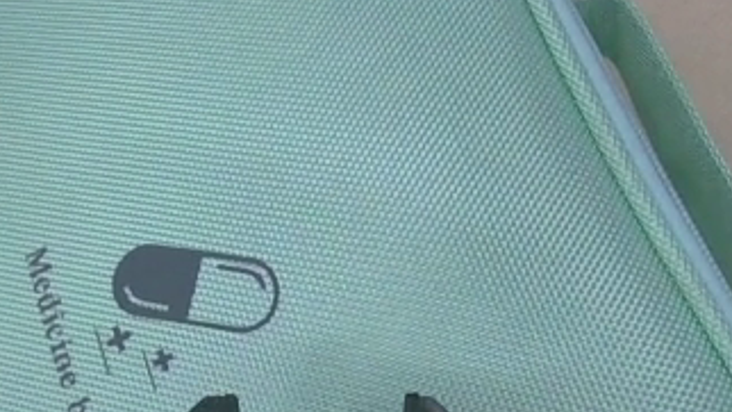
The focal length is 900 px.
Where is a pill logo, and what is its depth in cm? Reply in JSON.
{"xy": [194, 290], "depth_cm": 19.9}
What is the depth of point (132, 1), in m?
0.223
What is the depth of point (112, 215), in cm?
20.9
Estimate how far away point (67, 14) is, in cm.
22.8
